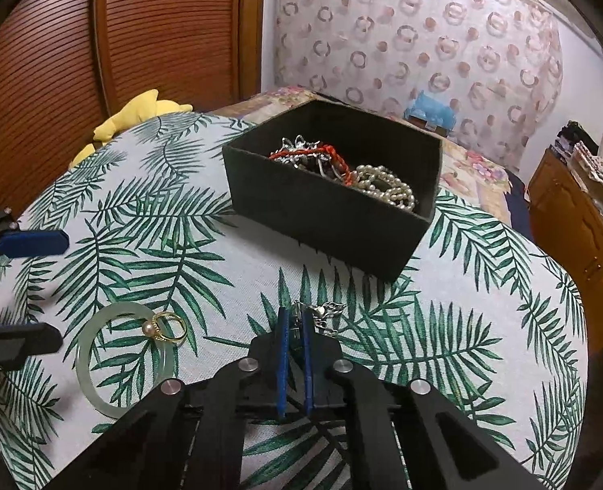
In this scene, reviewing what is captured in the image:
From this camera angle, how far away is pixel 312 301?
141 mm

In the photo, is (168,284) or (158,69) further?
(158,69)

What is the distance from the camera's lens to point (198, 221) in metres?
0.179

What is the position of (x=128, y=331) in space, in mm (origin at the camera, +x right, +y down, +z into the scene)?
(-105, 51, 117)

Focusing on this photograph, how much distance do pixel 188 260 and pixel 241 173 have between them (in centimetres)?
6.7

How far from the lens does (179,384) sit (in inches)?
2.48

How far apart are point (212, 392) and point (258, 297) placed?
0.081 meters

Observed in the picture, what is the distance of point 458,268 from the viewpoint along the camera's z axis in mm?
161

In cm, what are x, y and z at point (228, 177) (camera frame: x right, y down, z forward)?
(-4.9, -4.6, 15.9)

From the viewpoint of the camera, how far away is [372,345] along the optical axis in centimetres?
12.5

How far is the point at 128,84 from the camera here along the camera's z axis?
0.604 metres

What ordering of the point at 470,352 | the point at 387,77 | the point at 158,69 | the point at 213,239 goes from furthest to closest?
the point at 387,77 > the point at 158,69 > the point at 213,239 > the point at 470,352

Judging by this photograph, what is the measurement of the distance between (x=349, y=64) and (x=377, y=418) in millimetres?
2138

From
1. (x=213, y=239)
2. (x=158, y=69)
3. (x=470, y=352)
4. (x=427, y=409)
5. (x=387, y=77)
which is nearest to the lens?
(x=427, y=409)

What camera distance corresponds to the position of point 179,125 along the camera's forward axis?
309 mm

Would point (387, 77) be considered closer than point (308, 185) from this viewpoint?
No

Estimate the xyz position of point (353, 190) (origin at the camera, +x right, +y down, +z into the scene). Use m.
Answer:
(0.025, -0.026, 0.117)

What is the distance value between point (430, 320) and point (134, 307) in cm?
18.6

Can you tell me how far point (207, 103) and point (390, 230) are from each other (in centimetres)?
124.1

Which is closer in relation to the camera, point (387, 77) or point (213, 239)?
point (213, 239)

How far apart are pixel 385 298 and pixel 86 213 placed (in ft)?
0.923

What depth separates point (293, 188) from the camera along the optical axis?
137 millimetres

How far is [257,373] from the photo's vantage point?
0.241ft
